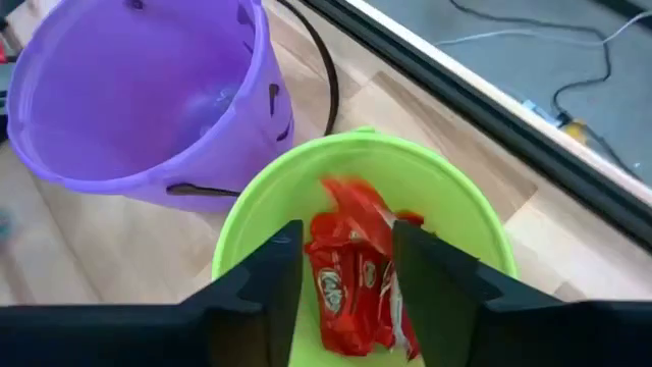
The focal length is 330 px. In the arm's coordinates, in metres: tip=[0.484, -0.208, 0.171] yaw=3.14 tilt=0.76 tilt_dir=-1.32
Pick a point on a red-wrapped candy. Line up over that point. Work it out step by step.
Red-wrapped candy: at (350, 280)
Going straight down, the gripper lands at: (385, 277)
Offset right in the picture ~ -0.024 m
Offset up in the picture ~ -0.002 m
Picture right, in the arm's axes = (cos(yaw), sin(yaw)) = (cos(3.14), sin(3.14)) = (-1.000, 0.002)
Picture up, in the arm's axes = (-sin(yaw), cos(yaw)) = (-0.002, -1.000)
Move = offset right * picture right + offset up * picture up = -0.024 * (-1.000, 0.002) + (-0.002) * (-0.002, -1.000) = (0.024, 0.002) m
Goal = tip + move = (0.484, -0.208) + (0.024, 0.002) = (0.508, -0.206) m
Length of the move = sqrt(0.024**2 + 0.002**2) = 0.024 m
Lined up before the move (within 0.02 m)? 0.024 >= 0.02, so no
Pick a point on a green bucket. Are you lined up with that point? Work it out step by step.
Green bucket: at (447, 204)
Going straight down, the gripper lands at: (385, 277)
Offset right in the picture ~ 0.041 m
Offset up in the picture ~ 0.034 m
Picture right, in the arm's axes = (cos(yaw), sin(yaw)) = (cos(3.14), sin(3.14)) = (-1.000, 0.002)
Picture up, in the arm's axes = (-sin(yaw), cos(yaw)) = (-0.002, -1.000)
Move = offset right * picture right + offset up * picture up = 0.041 * (-1.000, 0.002) + 0.034 * (-0.002, -1.000) = (-0.041, -0.034) m
Goal = tip + move = (0.484, -0.208) + (-0.041, -0.034) = (0.443, -0.242) m
Length of the move = sqrt((-0.041)**2 + (-0.034)**2) = 0.053 m
Lined up (within 0.02 m)? 0.053 >= 0.02, so no
